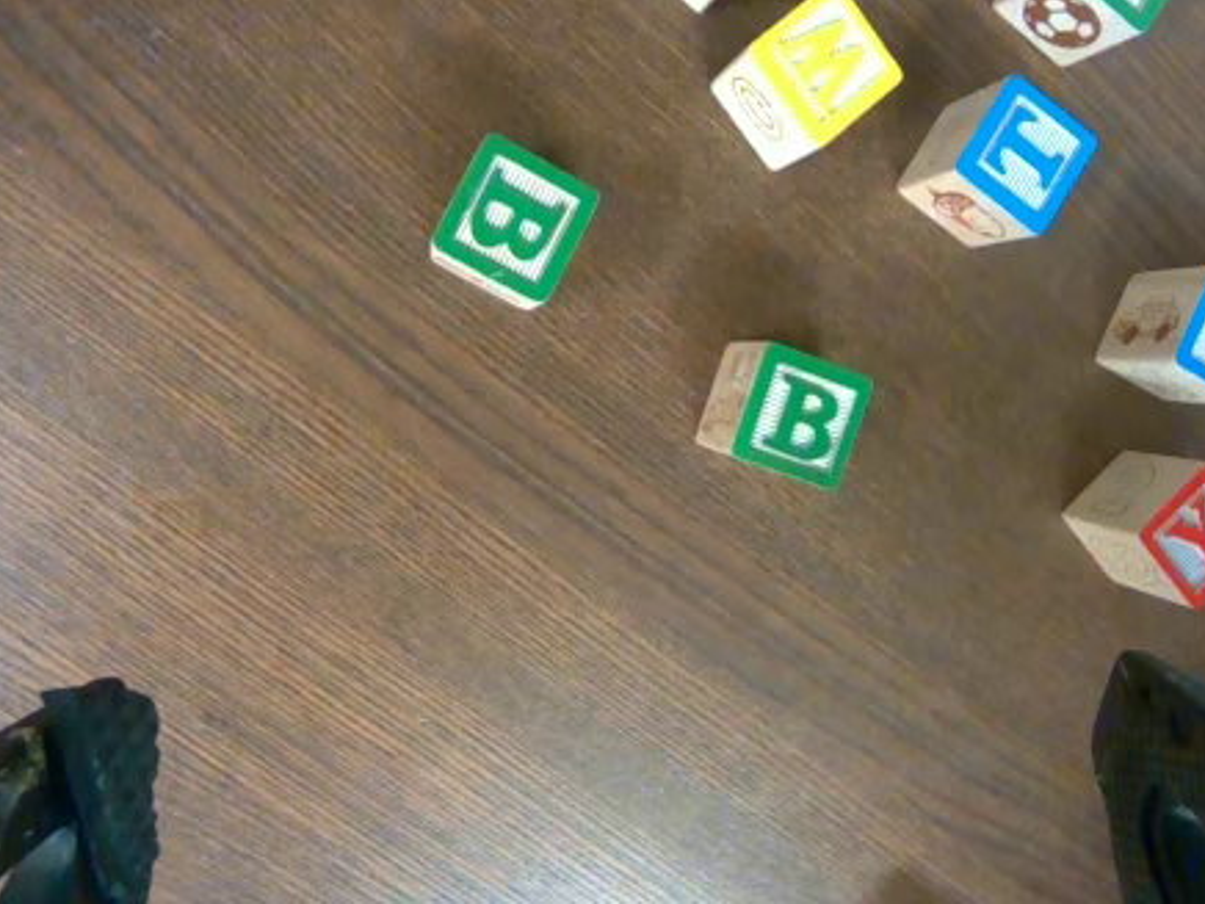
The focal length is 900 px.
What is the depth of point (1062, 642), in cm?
27.2
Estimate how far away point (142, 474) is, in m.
0.22
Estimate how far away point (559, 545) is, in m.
0.24
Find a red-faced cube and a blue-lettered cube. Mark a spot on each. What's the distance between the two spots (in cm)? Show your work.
Red-faced cube: at (1159, 518), depth: about 24.1 cm
Blue-lettered cube: at (1004, 156), depth: about 22.5 cm
Difference across the image: about 10.6 cm
Depth difference = 24.1 - 22.5 = 1.6 cm
Straight-line distance = sqrt(difference across the image^2 + depth difference^2) = sqrt(10.6^2 + 1.6^2) = 10.7 cm
